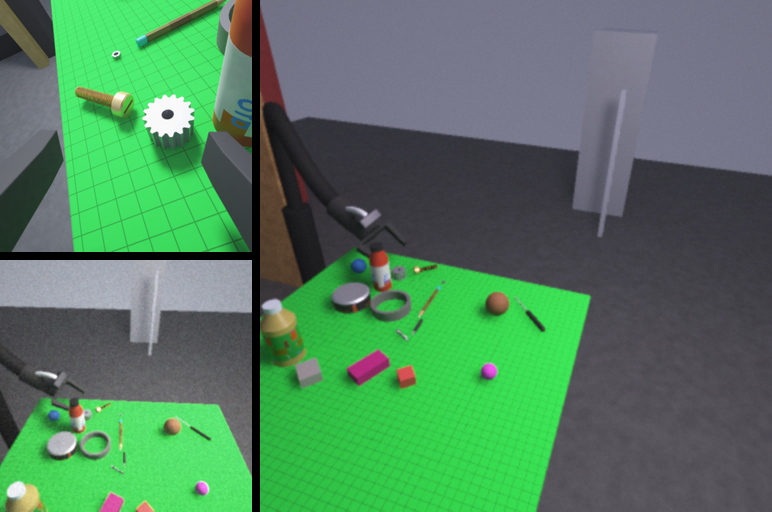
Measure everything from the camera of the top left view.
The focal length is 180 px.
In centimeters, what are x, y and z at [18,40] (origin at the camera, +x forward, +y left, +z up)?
(168.5, 99.8, 79.4)

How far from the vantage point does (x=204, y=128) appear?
0.472ft

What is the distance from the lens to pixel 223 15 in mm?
170

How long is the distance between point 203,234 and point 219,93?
0.087 meters

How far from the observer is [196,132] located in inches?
5.69

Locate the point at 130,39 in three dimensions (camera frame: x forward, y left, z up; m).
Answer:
(0.234, -0.005, 0.111)

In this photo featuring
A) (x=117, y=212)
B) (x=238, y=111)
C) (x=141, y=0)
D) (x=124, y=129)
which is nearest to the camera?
(x=238, y=111)

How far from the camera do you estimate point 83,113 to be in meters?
0.190

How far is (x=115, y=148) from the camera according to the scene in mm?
158

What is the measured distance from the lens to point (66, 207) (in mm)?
1091

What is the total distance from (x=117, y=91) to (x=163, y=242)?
0.139 metres

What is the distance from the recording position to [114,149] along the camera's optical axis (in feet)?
0.516

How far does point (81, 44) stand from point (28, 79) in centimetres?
197.7

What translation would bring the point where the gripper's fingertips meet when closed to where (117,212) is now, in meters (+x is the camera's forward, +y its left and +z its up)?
(0.034, 0.009, -0.050)

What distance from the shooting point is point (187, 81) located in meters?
0.173

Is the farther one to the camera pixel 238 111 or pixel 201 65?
pixel 201 65

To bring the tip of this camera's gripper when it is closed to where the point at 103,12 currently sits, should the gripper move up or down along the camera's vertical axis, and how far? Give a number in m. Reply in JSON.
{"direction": "up", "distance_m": 0.194}

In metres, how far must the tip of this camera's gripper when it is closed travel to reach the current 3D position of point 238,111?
0.064

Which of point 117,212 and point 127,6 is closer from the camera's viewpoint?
point 117,212

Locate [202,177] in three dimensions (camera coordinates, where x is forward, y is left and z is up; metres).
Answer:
(0.126, -0.053, -0.036)

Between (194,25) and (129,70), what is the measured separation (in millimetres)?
94

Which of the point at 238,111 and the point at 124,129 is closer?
the point at 238,111

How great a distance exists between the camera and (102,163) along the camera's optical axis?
0.154 meters

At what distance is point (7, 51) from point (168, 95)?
275.6 centimetres

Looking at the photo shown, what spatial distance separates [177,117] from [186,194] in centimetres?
5.3

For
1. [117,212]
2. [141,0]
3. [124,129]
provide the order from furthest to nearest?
[141,0], [124,129], [117,212]
